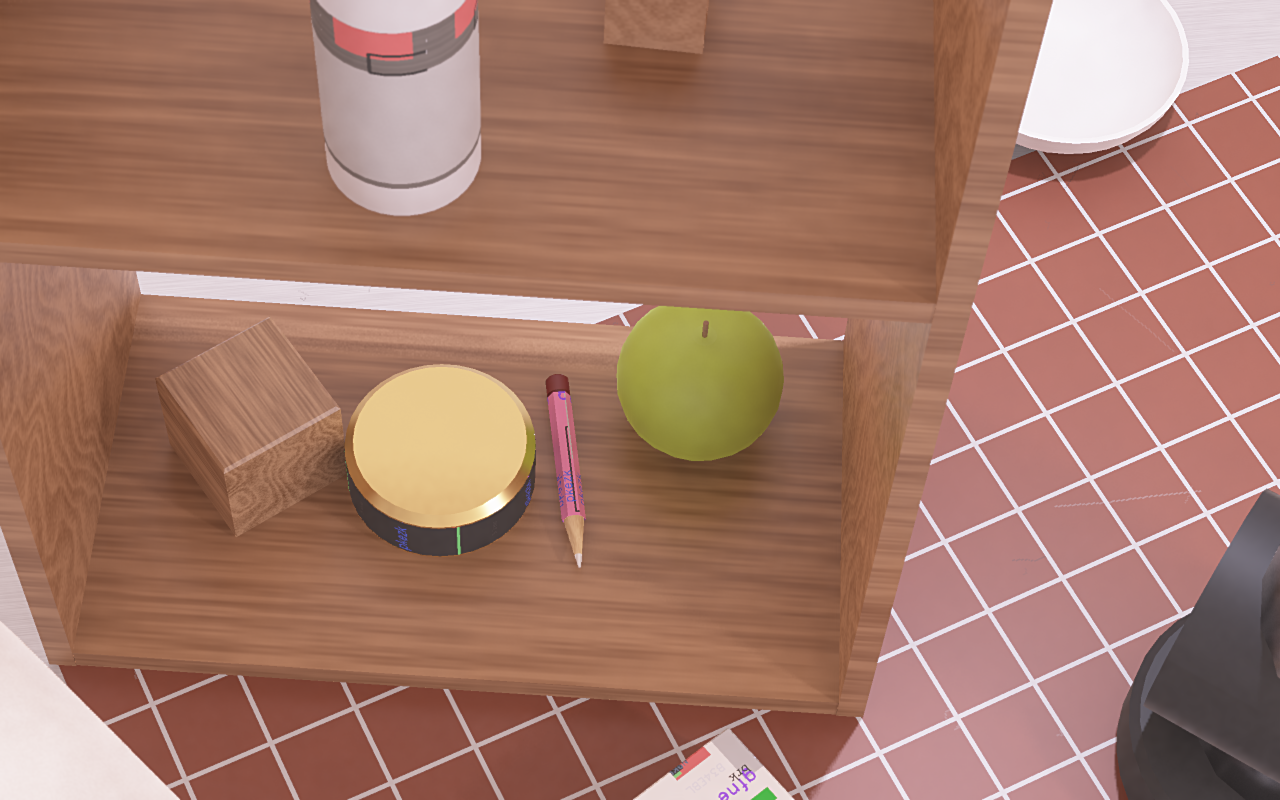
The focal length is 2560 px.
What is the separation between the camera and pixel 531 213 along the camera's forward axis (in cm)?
86.5

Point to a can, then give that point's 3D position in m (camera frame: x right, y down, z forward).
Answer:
(440, 460), at (-0.088, 0.027, 1.131)

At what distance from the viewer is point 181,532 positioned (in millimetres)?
1147

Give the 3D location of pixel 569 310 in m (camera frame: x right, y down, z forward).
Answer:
(-0.034, -0.043, 1.233)

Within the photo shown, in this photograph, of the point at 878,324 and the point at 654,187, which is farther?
the point at 878,324

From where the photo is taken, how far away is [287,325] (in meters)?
1.21

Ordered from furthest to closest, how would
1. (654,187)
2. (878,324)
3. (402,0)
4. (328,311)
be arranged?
1. (328,311)
2. (878,324)
3. (654,187)
4. (402,0)

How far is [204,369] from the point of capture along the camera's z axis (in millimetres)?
1123

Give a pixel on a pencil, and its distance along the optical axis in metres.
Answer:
[566,460], 1.162 metres

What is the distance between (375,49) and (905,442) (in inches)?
10.10

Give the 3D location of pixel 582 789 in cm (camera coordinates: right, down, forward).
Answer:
(-2.5, 16.8, 110.1)

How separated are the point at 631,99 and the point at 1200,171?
0.49 metres

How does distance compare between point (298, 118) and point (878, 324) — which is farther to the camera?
point (878, 324)

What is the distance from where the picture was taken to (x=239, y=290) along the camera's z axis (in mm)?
1232

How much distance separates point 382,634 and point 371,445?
84 millimetres

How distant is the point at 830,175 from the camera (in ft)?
2.88

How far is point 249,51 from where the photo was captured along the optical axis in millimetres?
898

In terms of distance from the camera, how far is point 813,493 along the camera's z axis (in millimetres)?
1170

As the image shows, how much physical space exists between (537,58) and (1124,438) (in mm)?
427
